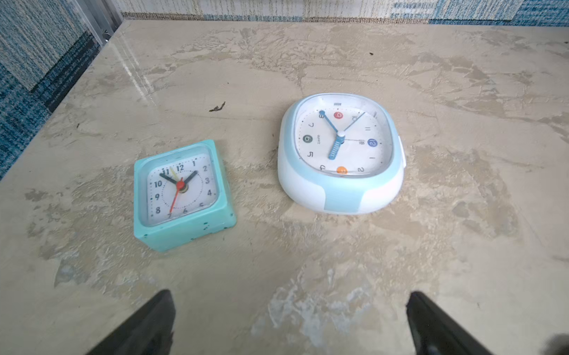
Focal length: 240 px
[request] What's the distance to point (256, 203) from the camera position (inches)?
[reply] 7.3 inches
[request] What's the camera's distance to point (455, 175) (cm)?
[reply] 19.7 centimeters
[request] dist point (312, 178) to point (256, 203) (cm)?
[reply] 5.3 centimeters
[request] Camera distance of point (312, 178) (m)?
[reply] 0.158 meters
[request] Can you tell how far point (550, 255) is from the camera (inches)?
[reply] 6.4 inches
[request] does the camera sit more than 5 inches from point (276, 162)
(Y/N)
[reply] Y
